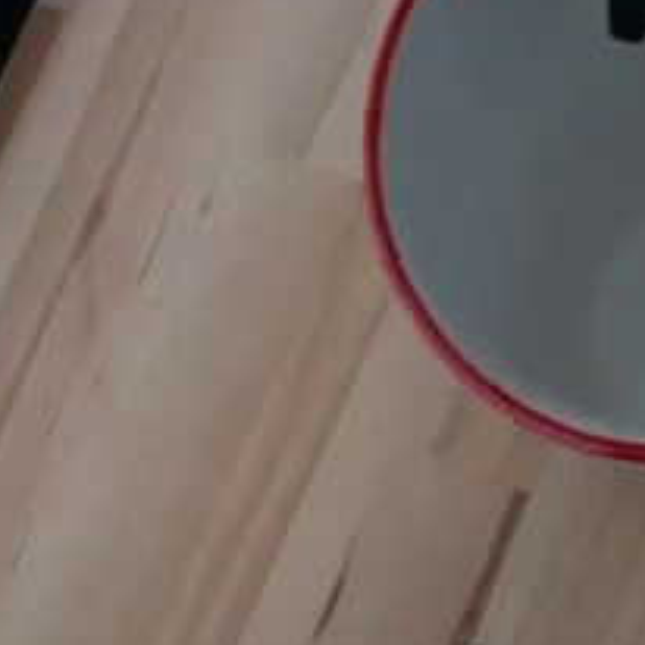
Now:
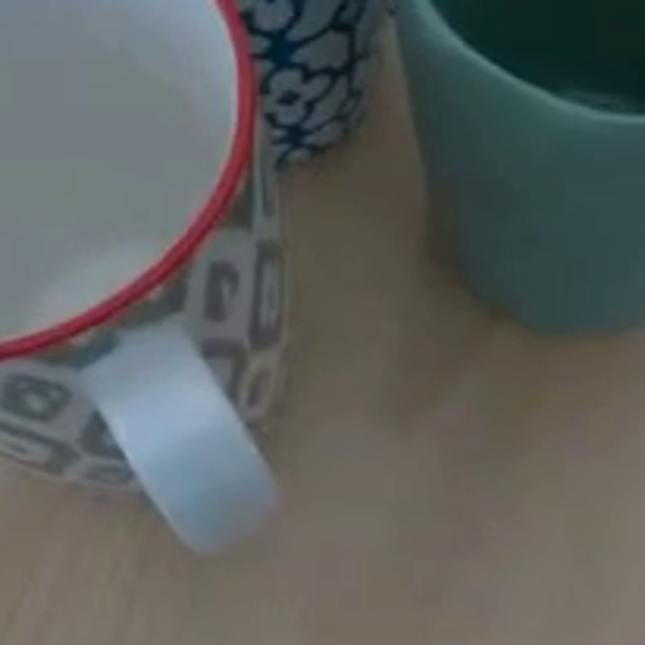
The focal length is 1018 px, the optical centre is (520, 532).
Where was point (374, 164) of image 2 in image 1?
out of view
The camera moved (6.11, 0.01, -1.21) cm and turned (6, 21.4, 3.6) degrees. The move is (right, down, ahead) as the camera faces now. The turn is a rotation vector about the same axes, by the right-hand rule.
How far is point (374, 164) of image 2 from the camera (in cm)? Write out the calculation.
In image 1: out of view, so can't triangulate
Depth ≈ 31.2 cm
